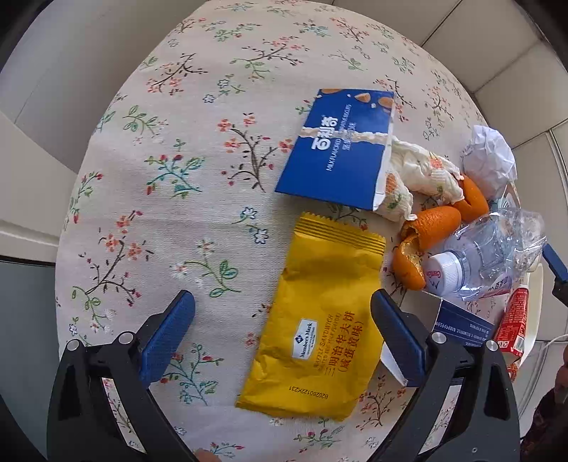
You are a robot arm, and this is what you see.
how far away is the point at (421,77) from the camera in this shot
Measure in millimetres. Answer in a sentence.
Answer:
The point at (421,77) has a depth from the camera of 185 mm.
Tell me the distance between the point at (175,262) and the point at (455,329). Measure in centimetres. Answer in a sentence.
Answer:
In the real scene, the point at (175,262) and the point at (455,329) are separated by 17.8 cm, point to point.
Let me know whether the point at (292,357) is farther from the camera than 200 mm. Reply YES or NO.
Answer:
NO
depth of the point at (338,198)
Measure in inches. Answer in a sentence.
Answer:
The point at (338,198) sits 4.1 in from the camera.
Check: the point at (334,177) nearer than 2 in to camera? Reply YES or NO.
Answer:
NO
